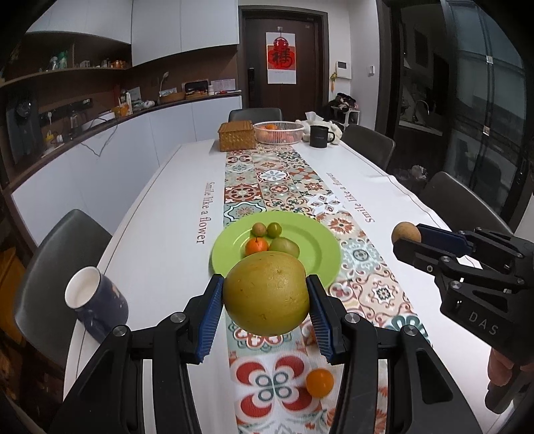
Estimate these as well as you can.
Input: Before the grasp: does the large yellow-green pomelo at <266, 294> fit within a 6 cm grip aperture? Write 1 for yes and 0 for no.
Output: 1
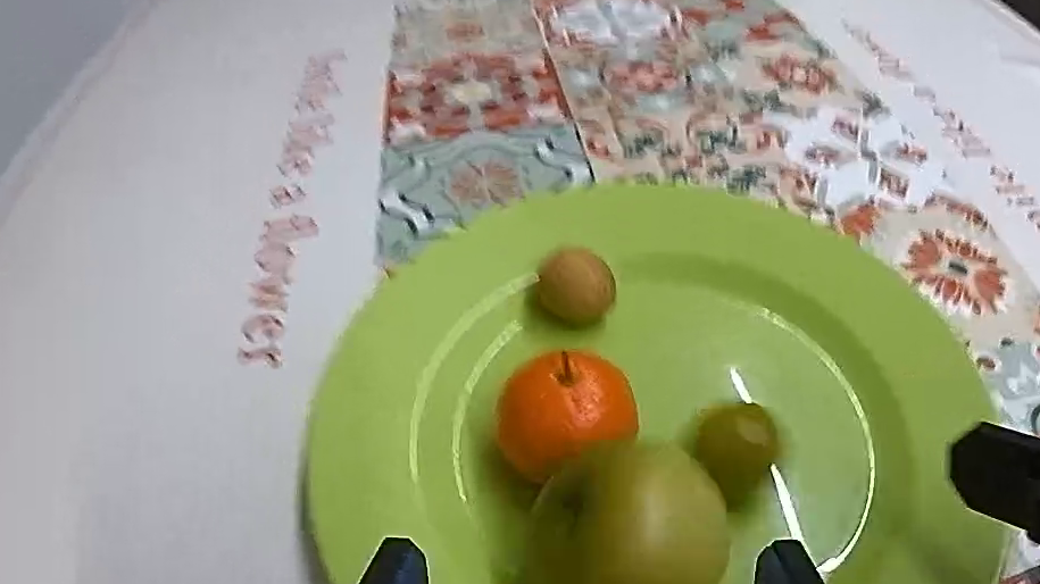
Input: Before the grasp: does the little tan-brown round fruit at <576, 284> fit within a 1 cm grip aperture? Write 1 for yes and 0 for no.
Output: 0
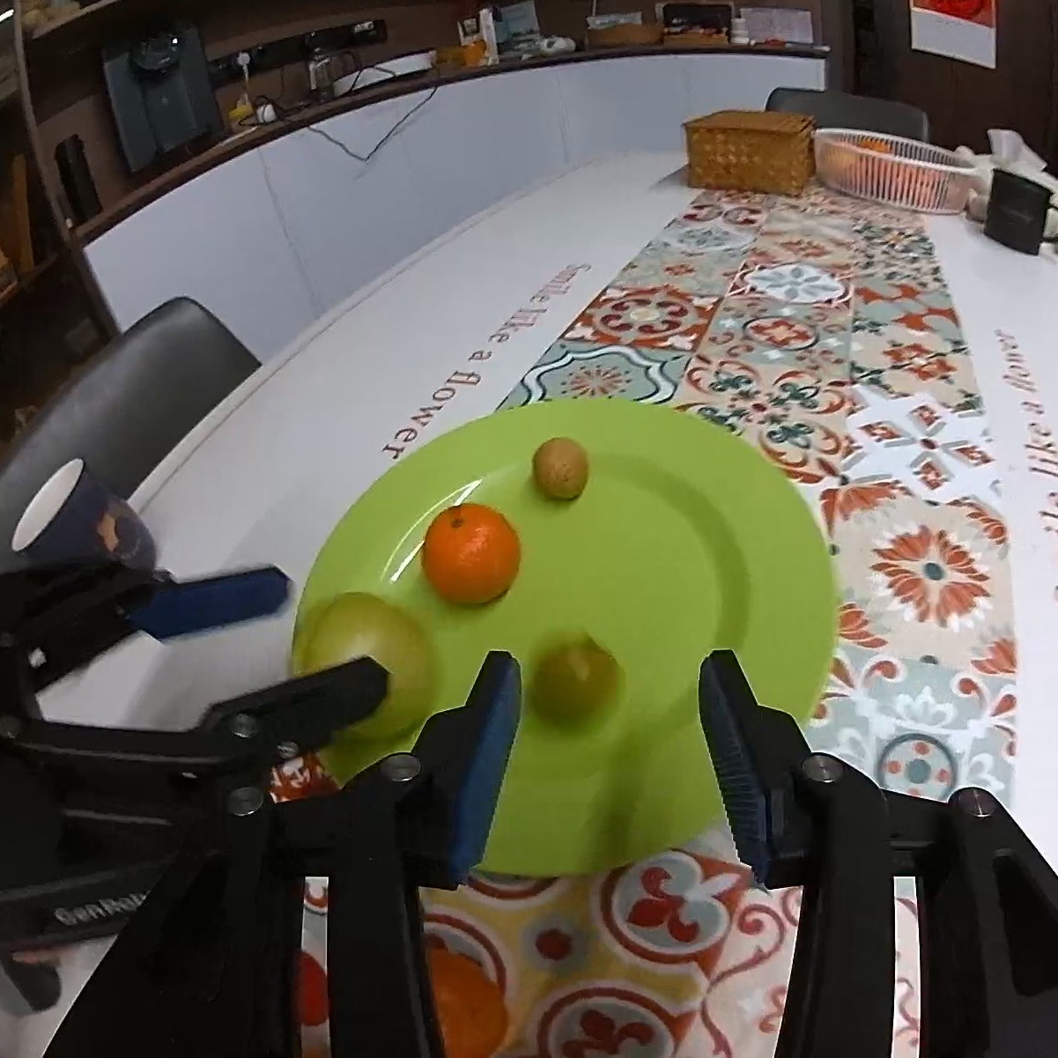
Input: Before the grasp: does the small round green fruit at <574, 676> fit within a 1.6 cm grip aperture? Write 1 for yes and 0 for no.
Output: 0
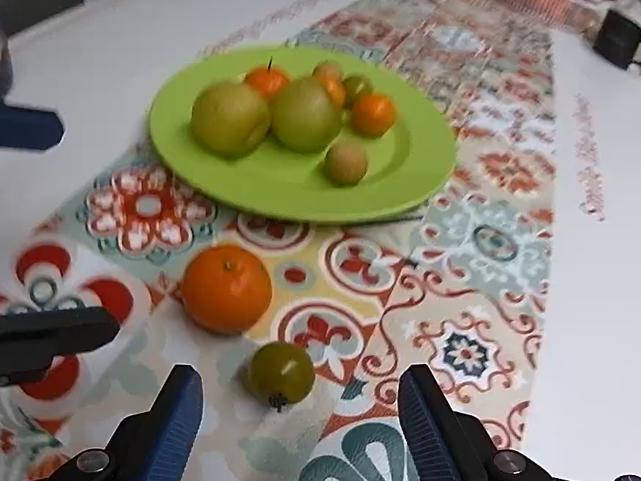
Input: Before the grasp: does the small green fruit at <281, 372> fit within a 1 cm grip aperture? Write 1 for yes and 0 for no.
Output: 0
